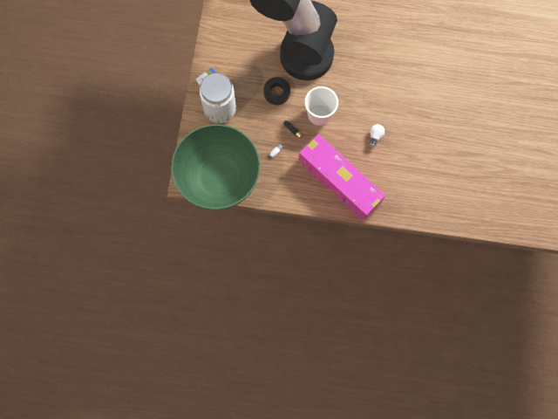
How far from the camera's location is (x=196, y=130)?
60.97 inches

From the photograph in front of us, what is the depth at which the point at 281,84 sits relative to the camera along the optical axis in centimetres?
164.9

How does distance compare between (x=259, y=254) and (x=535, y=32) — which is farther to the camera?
(x=259, y=254)

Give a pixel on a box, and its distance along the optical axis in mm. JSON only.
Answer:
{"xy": [341, 177], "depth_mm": 1550}

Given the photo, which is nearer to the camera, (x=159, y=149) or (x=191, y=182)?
(x=191, y=182)

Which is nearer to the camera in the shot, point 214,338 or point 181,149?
point 181,149

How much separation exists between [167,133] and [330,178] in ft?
2.98

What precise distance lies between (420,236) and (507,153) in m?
0.64

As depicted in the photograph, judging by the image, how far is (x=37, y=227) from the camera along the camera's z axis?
2217 mm

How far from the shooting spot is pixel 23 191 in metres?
2.25

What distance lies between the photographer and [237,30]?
1.70m

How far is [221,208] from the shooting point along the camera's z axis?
150.6cm

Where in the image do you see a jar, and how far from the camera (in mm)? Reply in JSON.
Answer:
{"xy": [217, 98], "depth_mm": 1525}

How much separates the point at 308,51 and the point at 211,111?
251 millimetres

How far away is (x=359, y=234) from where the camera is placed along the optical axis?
2.23 meters

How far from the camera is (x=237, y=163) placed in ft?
5.28

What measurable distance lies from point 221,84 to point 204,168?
0.20 meters

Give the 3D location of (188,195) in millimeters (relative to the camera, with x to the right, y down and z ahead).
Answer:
(-200, -32, 1556)

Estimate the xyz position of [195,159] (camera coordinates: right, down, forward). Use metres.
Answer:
(-0.190, -0.114, 1.602)
